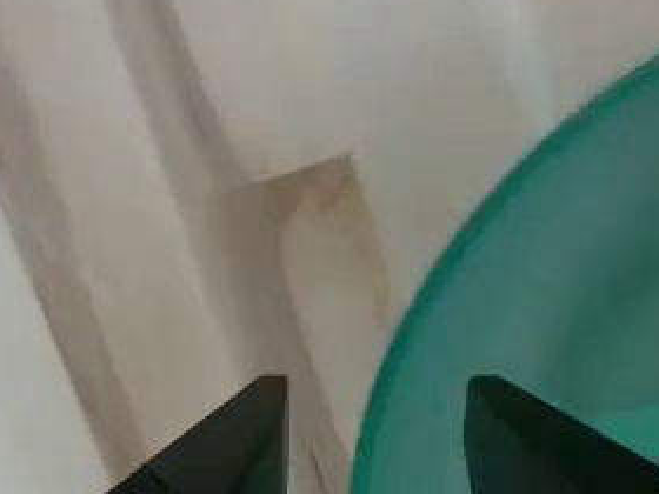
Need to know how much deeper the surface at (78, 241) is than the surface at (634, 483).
About 11 centimetres
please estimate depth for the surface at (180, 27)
About 17 centimetres
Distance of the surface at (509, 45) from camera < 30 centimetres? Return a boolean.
True
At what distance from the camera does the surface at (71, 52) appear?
About 18 centimetres
